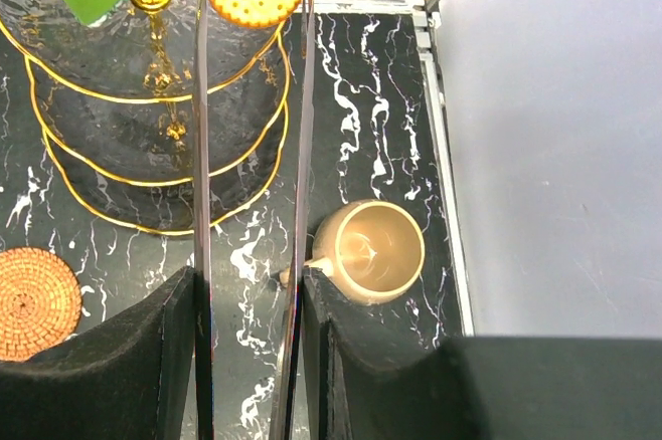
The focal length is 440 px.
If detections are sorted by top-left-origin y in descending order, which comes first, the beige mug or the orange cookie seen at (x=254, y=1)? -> the beige mug
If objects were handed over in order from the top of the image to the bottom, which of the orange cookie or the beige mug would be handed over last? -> the beige mug
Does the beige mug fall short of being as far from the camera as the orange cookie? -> no
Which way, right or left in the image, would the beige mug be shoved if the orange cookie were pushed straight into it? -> right
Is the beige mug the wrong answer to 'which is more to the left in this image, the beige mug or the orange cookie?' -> yes
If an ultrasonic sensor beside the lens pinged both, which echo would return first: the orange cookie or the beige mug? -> the orange cookie
